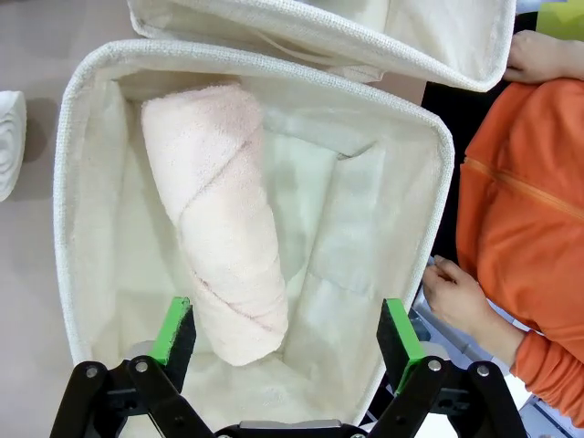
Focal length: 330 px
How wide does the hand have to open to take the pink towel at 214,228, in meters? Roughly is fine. 0.06 m
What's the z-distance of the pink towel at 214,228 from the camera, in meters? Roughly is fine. 0.20 m
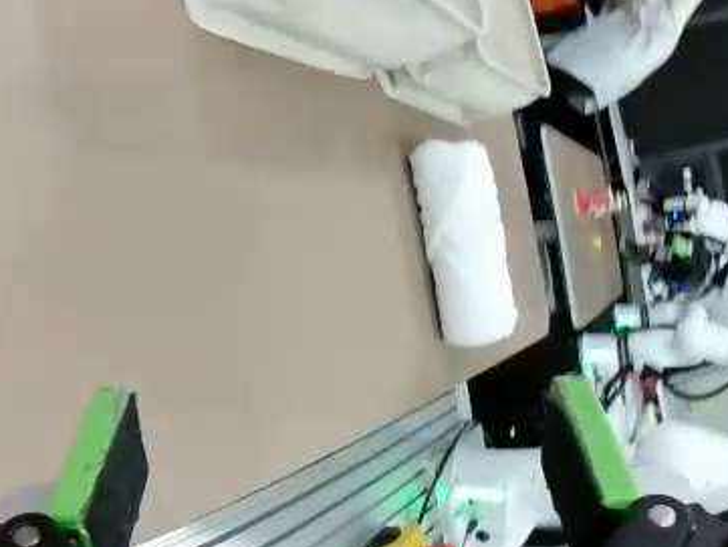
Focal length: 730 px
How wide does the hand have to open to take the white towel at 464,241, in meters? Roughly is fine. 0.09 m
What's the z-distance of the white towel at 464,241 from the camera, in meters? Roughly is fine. 0.73 m
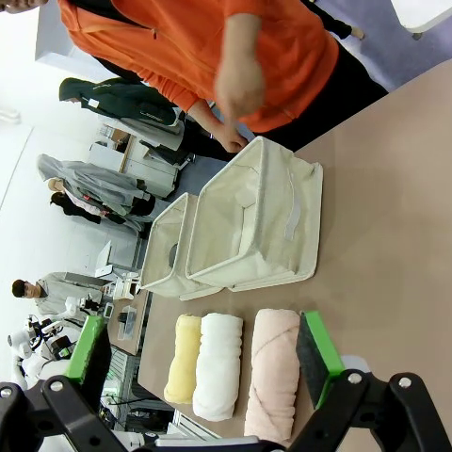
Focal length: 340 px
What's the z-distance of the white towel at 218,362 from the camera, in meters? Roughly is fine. 0.61 m
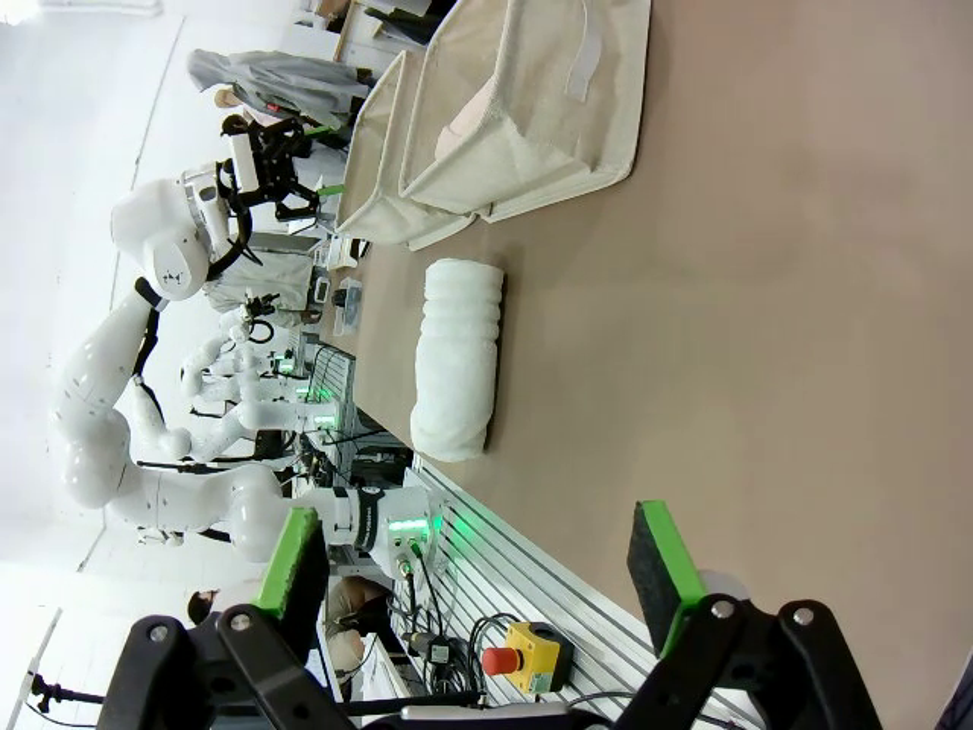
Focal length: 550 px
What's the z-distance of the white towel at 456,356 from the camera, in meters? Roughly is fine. 0.55 m
